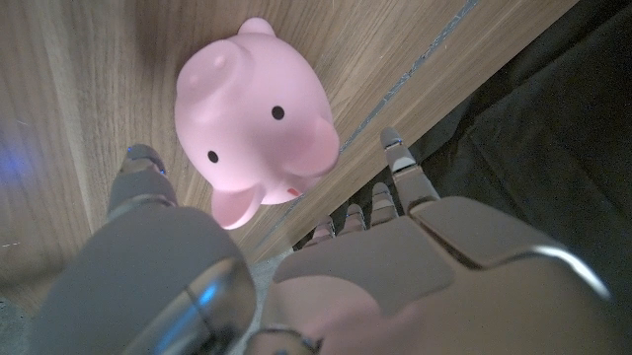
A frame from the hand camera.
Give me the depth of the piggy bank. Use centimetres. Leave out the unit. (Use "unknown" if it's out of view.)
13.2
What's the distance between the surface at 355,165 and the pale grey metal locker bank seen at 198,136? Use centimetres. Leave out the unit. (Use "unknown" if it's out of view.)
unknown
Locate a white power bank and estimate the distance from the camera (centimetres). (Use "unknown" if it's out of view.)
unknown
